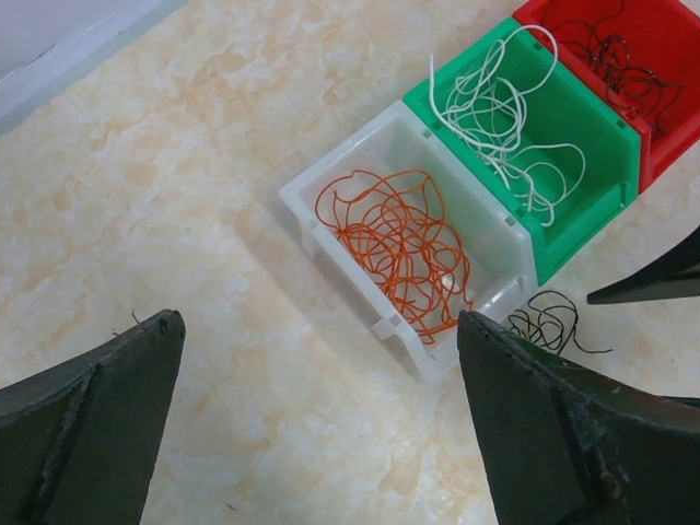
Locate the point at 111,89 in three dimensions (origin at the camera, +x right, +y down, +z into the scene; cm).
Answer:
(-22.7, -16.5, 43.2)

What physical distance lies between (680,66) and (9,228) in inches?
23.98

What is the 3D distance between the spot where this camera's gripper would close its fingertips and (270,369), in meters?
0.252

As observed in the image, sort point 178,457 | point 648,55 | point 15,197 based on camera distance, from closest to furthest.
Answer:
point 178,457, point 15,197, point 648,55

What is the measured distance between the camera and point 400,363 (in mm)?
395

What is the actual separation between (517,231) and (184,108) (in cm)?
31.3

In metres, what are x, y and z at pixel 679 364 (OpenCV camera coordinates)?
(0.278, 0.086, 0.415)

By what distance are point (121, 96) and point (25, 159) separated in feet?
0.342

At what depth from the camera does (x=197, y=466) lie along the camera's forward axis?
363mm

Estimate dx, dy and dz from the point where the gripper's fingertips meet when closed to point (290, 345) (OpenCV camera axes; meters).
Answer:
(-0.040, 0.049, 0.242)

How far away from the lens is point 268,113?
1.438 ft

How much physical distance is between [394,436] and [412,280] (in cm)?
12.8

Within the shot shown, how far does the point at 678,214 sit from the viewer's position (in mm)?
447

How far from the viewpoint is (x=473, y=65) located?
1.251 ft

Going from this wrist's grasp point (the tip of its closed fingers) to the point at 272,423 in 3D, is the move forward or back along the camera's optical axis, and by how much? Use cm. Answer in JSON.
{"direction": "forward", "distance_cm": 22.7}

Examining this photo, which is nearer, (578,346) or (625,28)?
(578,346)

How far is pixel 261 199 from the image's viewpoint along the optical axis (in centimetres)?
41.8

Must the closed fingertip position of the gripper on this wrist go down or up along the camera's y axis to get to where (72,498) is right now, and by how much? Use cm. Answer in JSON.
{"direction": "down", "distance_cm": 2.3}

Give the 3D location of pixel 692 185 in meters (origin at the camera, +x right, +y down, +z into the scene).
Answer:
(0.316, -0.071, 0.455)

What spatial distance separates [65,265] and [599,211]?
1.478 feet

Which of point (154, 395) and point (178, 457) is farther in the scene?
point (178, 457)

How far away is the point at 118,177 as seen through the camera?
41.2 cm

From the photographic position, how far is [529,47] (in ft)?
1.262

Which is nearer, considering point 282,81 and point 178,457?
point 178,457

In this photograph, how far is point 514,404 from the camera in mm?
106

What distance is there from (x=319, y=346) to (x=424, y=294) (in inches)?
3.91

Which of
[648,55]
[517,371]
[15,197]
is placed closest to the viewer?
[517,371]
